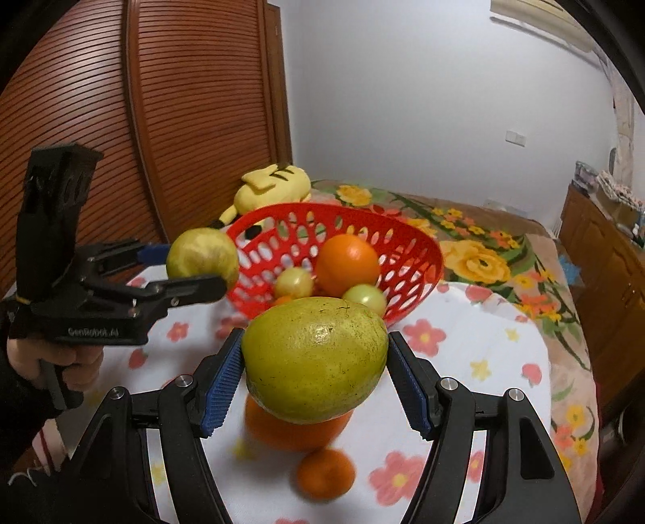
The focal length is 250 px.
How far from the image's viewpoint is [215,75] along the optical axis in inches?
28.83

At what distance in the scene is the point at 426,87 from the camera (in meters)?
1.37

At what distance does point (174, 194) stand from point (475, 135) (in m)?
1.97

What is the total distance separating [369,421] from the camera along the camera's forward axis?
0.655 ft

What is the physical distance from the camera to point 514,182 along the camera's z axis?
141.8cm

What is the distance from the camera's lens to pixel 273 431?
0.15m

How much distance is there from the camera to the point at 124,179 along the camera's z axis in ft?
2.02

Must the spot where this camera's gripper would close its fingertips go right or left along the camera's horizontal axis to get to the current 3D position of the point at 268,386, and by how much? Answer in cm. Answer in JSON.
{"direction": "left", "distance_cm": 1.9}

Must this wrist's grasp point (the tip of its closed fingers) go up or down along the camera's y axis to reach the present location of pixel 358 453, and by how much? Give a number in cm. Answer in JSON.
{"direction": "down", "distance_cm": 13.1}

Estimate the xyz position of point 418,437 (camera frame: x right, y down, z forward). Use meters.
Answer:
(0.096, 0.161, 0.178)

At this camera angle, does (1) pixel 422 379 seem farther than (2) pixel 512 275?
No

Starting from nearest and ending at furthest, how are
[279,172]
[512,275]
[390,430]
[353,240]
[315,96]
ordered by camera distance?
[390,430] < [353,240] < [512,275] < [279,172] < [315,96]

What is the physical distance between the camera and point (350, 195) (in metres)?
1.28

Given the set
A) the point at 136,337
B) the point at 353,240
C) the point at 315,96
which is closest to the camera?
the point at 136,337

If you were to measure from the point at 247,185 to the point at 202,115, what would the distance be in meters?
0.37

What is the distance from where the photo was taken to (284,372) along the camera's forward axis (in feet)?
0.27

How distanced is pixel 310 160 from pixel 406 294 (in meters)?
2.24

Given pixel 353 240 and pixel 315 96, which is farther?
pixel 315 96

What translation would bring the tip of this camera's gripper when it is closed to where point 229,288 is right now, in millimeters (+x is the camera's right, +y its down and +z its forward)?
(-64, -20, 43)

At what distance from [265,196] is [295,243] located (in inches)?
28.02

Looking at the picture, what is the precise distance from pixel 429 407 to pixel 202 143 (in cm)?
104.6

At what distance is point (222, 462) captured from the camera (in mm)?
165

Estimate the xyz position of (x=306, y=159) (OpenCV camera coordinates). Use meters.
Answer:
(-0.090, -1.042, 2.251)

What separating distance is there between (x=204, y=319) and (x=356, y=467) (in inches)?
10.38

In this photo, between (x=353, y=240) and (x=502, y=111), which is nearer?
(x=353, y=240)

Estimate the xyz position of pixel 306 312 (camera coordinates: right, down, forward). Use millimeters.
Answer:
(-4, 18, 98)

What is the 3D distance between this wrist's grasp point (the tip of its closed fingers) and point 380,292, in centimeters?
14.2
